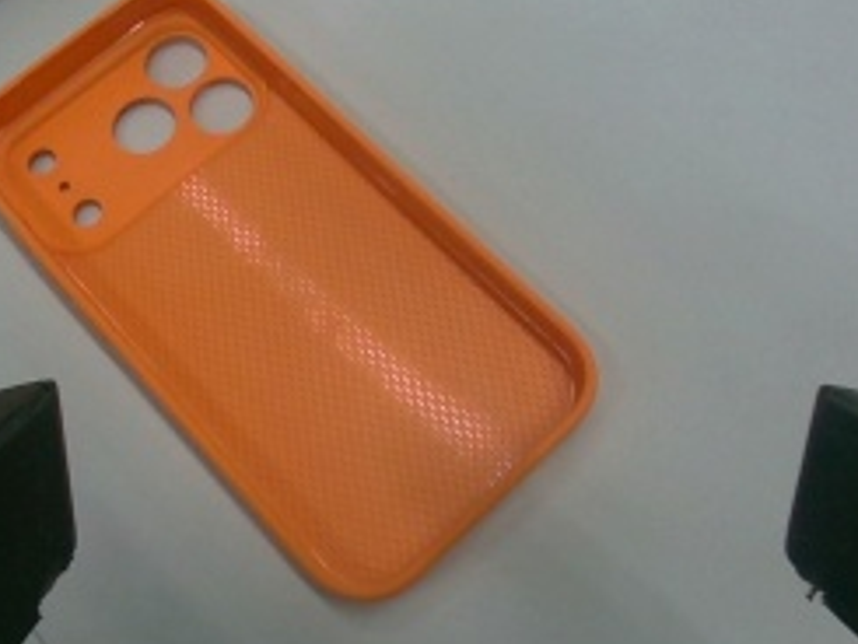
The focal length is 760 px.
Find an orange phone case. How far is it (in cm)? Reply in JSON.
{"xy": [369, 376], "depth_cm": 17.1}
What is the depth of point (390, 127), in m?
0.191
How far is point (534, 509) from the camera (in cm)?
16.0
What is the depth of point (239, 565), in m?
0.161
